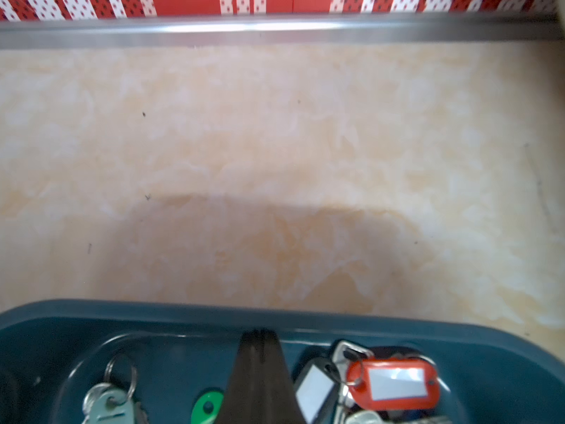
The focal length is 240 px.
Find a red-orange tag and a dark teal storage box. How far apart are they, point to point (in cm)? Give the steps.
Red-orange tag: at (400, 384), depth ≈ 13.0 cm
Dark teal storage box: at (17, 373), depth ≈ 10.3 cm
Offset across the image ≈ 18.4 cm
Depth offset = 13.0 - 10.3 = 2.7 cm
Straight-line distance = √(offset across the image² + depth offset²) = √(18.4² + 2.7²) = 18.6 cm
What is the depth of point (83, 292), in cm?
15.1
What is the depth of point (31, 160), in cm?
17.8
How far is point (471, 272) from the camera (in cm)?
15.6
